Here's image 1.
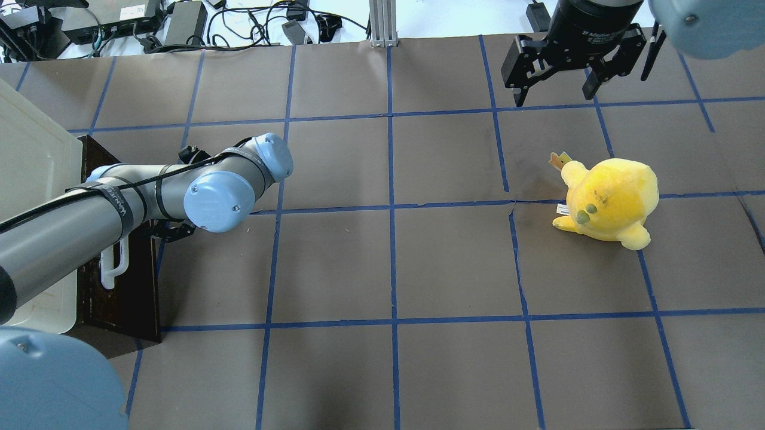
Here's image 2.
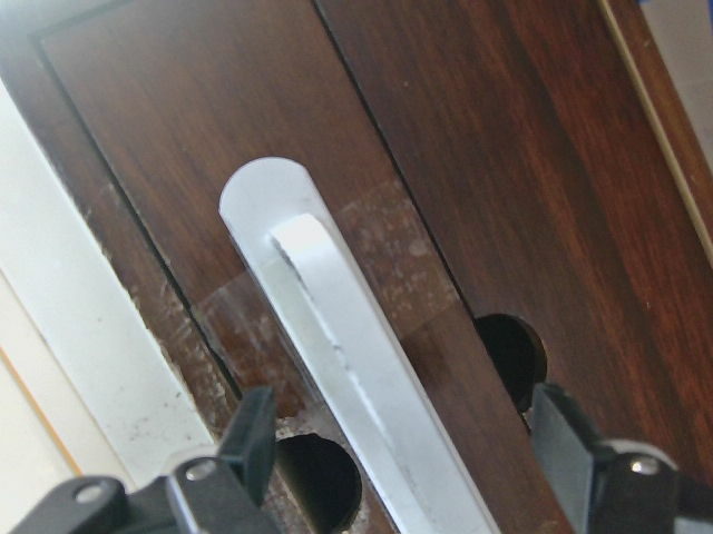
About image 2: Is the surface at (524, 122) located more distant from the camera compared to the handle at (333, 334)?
yes
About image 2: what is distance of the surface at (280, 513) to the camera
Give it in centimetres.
around 16.6cm
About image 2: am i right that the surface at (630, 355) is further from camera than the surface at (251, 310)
yes
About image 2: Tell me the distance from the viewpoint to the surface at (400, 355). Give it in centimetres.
around 14.2cm
